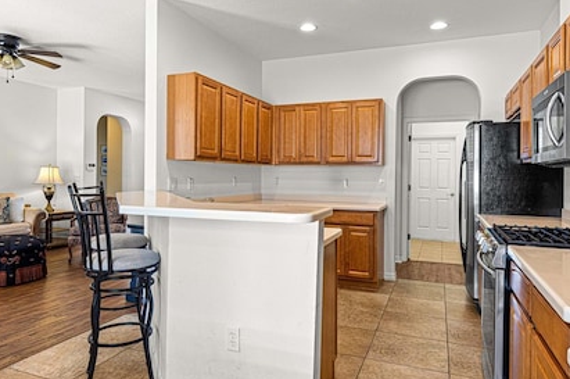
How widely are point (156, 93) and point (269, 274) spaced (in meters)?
2.18

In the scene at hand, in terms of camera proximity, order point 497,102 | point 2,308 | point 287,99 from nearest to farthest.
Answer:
point 2,308 < point 497,102 < point 287,99

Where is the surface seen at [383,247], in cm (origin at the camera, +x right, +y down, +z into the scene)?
(116, 68, 500)

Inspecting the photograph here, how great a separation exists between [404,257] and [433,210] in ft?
7.05

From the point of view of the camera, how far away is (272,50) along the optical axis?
5164mm

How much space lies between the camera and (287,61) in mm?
5573

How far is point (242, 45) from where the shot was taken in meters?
4.92

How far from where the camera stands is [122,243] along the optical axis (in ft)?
9.75

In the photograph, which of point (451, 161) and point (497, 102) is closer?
point (497, 102)

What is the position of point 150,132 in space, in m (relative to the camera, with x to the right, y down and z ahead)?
(-1.16, -0.49, 3.52)

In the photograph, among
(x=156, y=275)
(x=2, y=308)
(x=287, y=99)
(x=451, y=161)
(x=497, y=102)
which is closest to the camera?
(x=156, y=275)

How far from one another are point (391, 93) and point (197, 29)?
2.42m

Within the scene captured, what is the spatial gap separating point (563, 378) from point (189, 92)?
3.15 m

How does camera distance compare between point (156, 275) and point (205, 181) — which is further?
point (205, 181)

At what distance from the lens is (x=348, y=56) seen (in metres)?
5.27

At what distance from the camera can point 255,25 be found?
4.25 m

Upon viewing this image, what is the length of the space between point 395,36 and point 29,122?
19.8 ft

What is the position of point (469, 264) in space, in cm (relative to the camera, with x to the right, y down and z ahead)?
(173, 70, 399)

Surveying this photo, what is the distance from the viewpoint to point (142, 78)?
22.0 ft

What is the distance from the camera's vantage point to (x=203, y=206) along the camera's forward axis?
2.09m

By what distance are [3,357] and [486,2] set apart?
4744 millimetres

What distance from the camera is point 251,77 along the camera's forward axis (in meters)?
5.40
